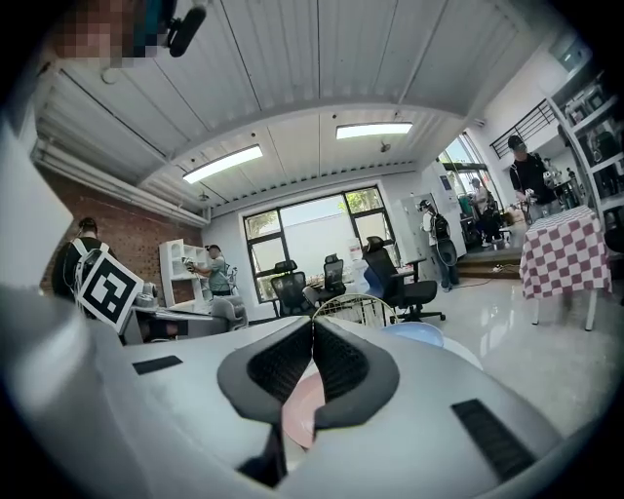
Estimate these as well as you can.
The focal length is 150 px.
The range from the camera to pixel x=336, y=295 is 2470 mm.
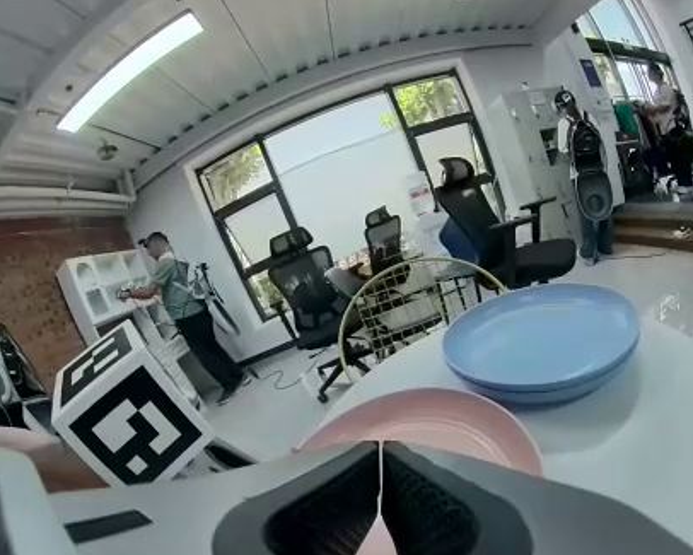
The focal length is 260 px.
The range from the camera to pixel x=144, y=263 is 2860 mm.
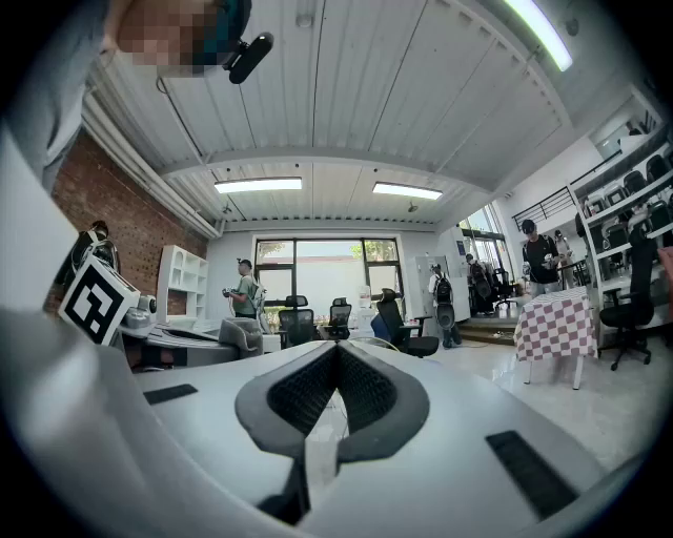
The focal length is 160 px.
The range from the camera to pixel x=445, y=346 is 2334 mm.
